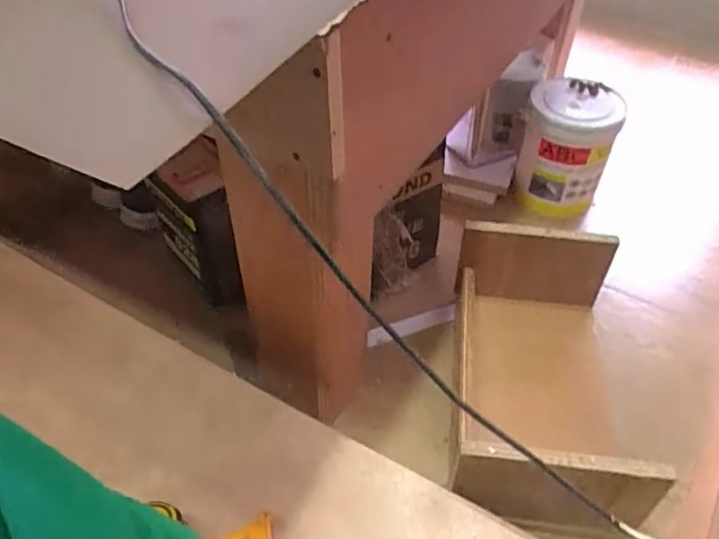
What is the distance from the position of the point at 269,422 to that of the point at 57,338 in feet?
1.00

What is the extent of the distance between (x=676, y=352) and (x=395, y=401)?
466mm

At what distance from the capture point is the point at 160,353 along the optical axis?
2.580 feet

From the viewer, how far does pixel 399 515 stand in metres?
0.62

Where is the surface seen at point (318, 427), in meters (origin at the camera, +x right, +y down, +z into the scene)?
(-0.049, 0.190, 0.720)

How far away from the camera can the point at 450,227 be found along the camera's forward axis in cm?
122.8

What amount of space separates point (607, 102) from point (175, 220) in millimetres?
851

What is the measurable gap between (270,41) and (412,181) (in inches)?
25.39

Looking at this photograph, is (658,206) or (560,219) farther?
(658,206)

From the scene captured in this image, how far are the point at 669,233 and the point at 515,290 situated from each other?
3.315 ft

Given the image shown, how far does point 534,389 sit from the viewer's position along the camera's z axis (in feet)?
3.10

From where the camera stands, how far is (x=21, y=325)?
2.551 ft

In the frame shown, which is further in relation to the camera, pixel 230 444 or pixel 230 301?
pixel 230 301

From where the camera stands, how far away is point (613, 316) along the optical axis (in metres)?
1.05

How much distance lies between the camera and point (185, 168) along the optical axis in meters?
0.90

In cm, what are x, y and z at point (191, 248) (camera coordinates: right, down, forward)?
(-27.8, -3.4, 99.3)

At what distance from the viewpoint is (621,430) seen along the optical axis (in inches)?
36.37

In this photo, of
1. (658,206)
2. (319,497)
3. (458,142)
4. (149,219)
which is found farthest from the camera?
(658,206)

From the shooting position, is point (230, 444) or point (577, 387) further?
point (577, 387)

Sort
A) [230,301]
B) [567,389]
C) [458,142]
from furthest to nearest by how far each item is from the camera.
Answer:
[458,142] → [230,301] → [567,389]

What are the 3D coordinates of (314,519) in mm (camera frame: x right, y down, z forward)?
(-47, 259, 625)

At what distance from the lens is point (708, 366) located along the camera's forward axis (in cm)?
94.3

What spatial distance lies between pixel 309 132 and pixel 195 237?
51.1 centimetres
